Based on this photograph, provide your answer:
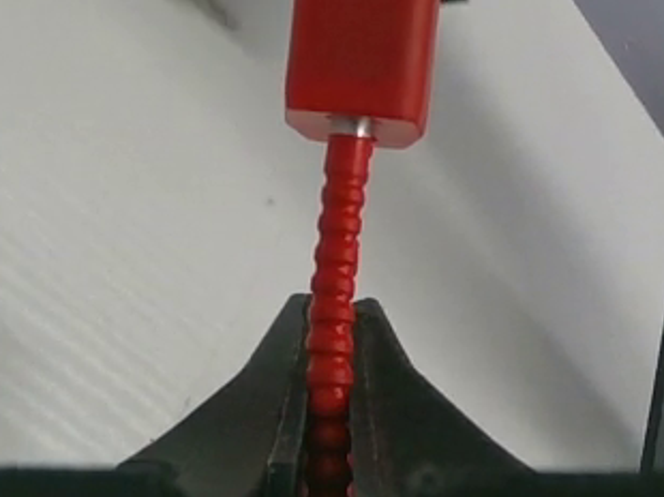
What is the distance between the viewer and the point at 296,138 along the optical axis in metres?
0.296

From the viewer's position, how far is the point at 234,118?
0.278m

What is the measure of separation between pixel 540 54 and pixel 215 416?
37.9 centimetres

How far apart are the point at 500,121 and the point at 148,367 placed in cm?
22.3

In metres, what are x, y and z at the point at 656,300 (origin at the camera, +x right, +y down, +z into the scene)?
(0.183, 0.029, 0.468)

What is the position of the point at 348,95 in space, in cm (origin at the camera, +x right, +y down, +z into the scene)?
(0.2, -1.8, 9.9)

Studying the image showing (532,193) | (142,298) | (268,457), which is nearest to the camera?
(268,457)

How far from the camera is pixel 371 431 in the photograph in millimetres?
89

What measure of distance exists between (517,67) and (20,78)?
0.261 metres

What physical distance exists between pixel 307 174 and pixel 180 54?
0.200ft

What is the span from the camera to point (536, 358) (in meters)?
0.372

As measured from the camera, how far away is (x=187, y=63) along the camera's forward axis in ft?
0.886

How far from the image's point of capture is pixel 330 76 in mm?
99

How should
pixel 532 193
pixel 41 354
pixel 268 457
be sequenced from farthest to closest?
pixel 532 193 > pixel 41 354 > pixel 268 457

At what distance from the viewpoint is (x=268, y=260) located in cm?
27.6

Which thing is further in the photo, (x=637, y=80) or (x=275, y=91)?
(x=637, y=80)

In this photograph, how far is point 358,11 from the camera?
0.100 m

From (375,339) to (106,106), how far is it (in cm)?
15.5

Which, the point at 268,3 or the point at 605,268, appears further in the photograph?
the point at 605,268

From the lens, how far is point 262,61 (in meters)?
0.293

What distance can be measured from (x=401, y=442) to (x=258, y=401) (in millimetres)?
20

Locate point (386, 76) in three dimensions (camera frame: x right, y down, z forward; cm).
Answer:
(0.7, -2.1, 9.9)

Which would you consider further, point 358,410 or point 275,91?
point 275,91
